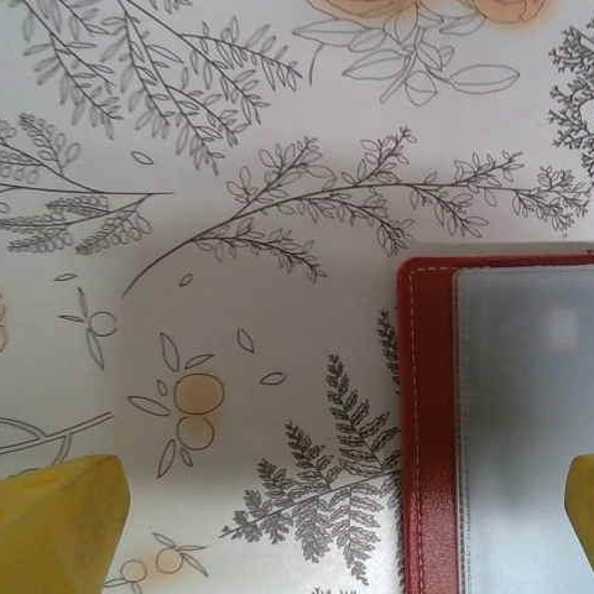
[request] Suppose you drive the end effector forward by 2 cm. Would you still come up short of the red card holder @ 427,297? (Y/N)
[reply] Y
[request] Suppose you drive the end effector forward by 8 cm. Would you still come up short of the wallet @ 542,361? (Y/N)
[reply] N
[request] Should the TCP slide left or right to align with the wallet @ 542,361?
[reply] right
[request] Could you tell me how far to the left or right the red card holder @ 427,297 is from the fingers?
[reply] Something like 1.7 cm to the right.
